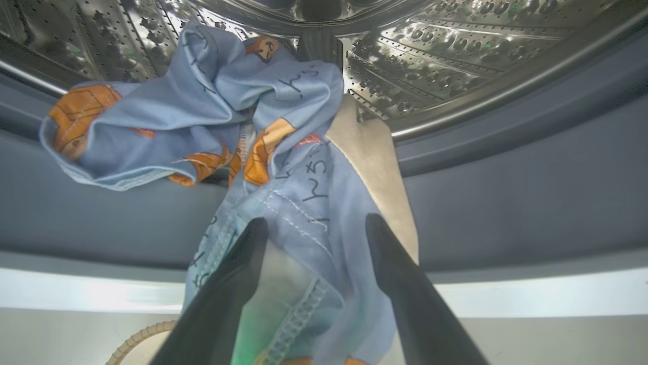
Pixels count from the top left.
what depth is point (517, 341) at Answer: 407 mm.
